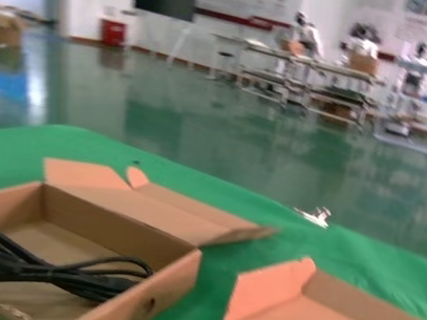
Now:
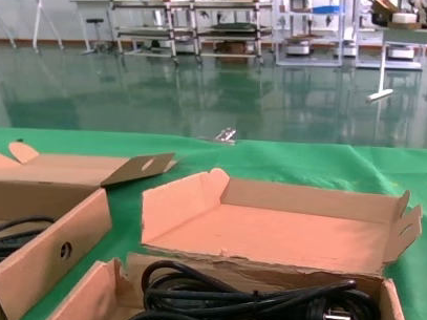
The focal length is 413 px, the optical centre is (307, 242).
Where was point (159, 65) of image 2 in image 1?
[267, 106]
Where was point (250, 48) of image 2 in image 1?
[353, 115]
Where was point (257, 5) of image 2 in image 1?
[371, 80]
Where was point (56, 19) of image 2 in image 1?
[194, 45]
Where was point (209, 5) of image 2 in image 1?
[328, 68]
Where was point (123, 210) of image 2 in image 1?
[208, 270]
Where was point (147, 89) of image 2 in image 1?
[249, 125]
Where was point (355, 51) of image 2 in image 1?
out of view
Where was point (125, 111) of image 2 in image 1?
[224, 139]
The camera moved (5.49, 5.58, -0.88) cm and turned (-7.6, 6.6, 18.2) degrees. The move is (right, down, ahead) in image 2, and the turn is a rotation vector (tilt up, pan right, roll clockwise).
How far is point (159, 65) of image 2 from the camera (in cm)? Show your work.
Match in image 1: (267, 106)
Lens distortion: small
Corrected for the turn = (267, 106) rotated by (7.6, -6.6, -18.2) degrees = (162, 68)
Parallax in x = 162 - 159 = 3 px, too small to triangulate
Estimated depth ≈ 451.5 cm
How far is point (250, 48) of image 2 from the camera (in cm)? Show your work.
Match in image 1: (353, 115)
Lens distortion: small
Corrected for the turn = (353, 115) rotated by (7.6, -6.6, -18.2) degrees = (254, 52)
Parallax in x = 254 - 250 = 4 px, too small to triangulate
Estimated depth ≈ 455.4 cm
